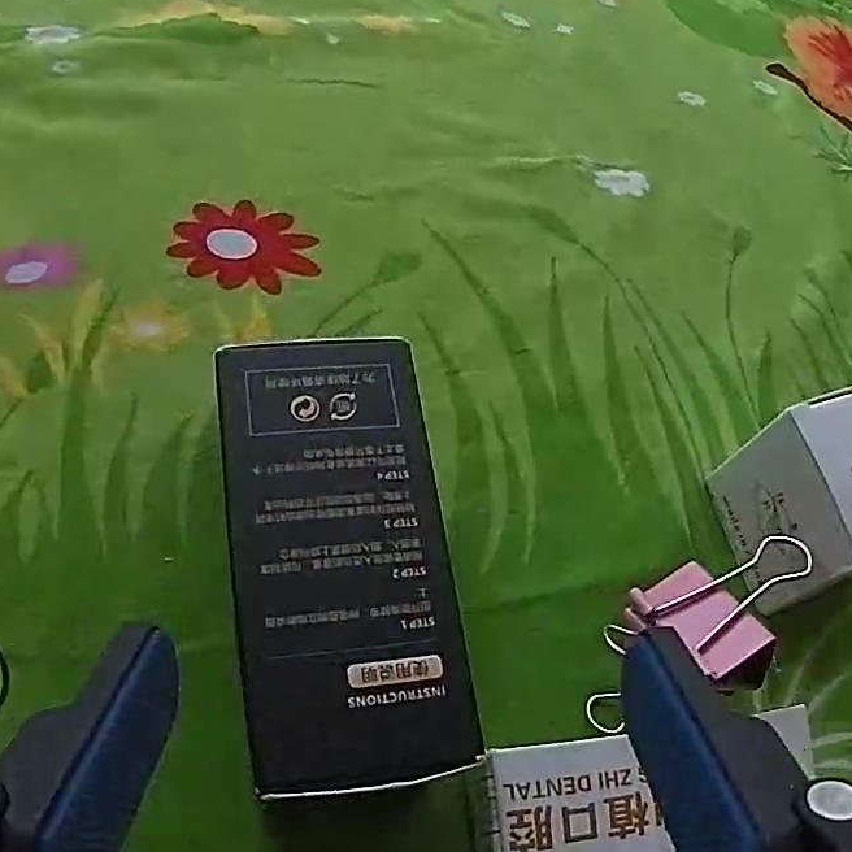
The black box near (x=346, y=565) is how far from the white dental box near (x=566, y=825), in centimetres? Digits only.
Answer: 6.9
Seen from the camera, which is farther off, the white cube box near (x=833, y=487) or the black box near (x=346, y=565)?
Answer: white cube box
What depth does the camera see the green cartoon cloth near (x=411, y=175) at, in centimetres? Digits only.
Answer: 23.8
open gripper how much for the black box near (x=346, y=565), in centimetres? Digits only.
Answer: 3.8
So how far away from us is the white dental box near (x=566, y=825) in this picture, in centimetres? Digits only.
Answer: 14.2
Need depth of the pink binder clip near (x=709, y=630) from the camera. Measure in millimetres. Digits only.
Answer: 160
